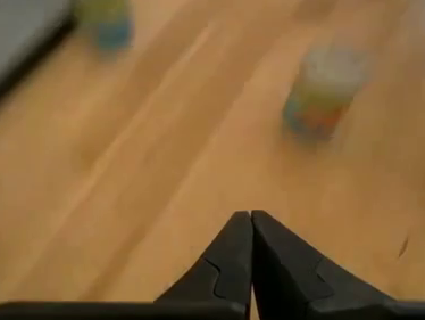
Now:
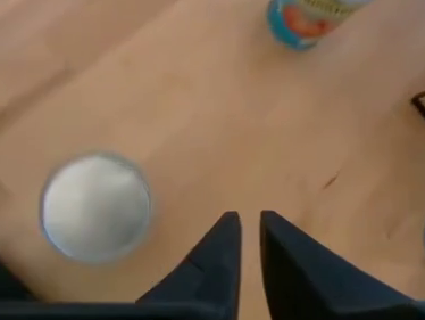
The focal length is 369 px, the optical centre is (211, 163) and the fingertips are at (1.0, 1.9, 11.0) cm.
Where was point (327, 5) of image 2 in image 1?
[330, 99]
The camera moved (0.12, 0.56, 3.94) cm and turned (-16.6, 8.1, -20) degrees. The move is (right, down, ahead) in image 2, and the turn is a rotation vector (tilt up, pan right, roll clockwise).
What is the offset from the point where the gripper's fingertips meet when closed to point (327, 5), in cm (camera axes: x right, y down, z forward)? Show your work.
Same point in image 1: (330, 99)
Lens distortion: small, but the parallax is too slight for a reliable depth
Depth ≈ 31.1 cm
Right of the camera = (x - centre x) · depth / focal length = (327 - 211) · 31.1 / 369 = 9.8 cm
Down from the camera = (y - centre y) · depth / focal length = (5 - 163) · 31.1 / 369 = -13.3 cm
From the fingertips = (right, down, depth) - fingertips = (9.8, -13.3, 31.1) - (1.0, 1.9, 11.0) = (8.8, -15.2, 20.1) cm
If I closed now, would that point be between the fingertips? no
